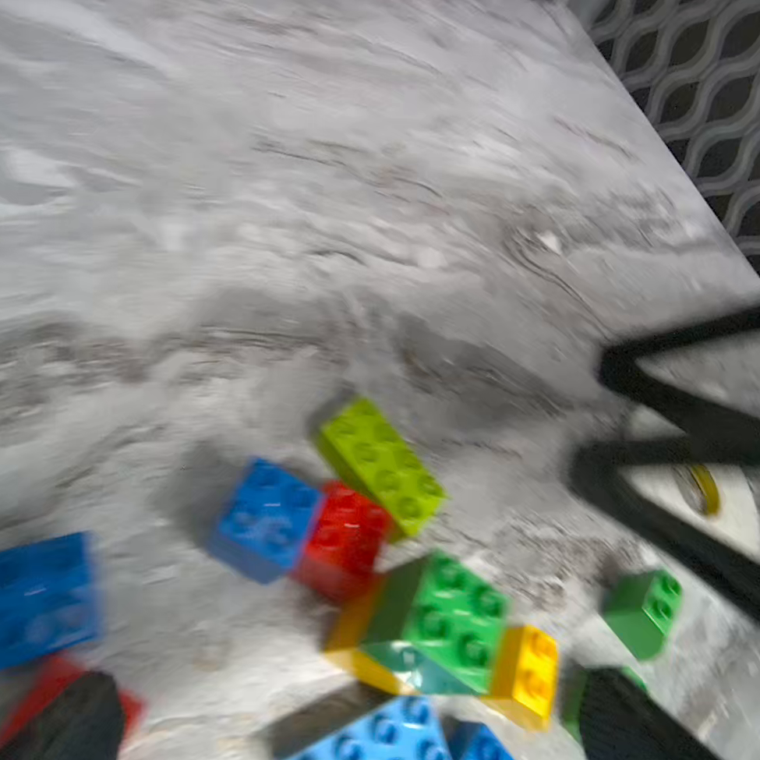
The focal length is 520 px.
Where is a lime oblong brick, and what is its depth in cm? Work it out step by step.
Position in the image: (359, 441)
Endpoints: (335, 415), (426, 522)
Span in the image = √((426 − 335)² + (522 − 415)²) = 140 px
True span ≈ 6.4 cm
Distance from the camera = focal length × true span ÷ span in the image = 520 × 6.4 ÷ 140 = 23.8 cm
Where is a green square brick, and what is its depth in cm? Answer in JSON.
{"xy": [432, 636], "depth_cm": 16.4}
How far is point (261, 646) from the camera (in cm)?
21.5
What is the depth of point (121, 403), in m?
0.232
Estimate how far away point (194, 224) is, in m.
0.287
